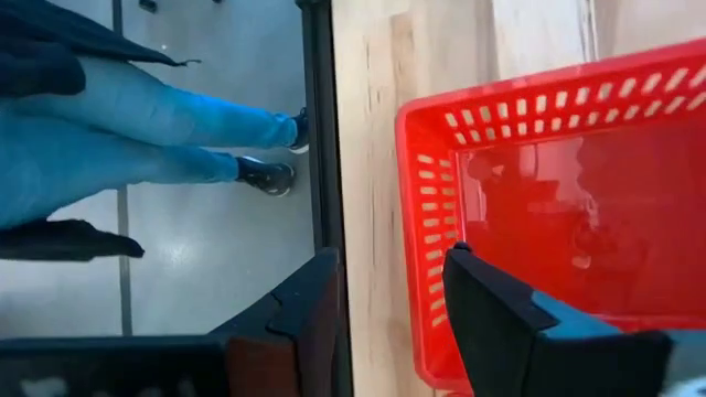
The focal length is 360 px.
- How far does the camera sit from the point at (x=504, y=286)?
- It's 0.08 meters away.
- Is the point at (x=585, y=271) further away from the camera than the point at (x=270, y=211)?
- No
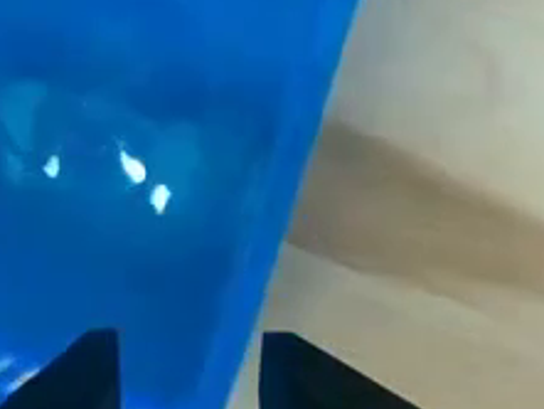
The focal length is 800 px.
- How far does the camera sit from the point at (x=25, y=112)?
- It's 0.19 meters away.
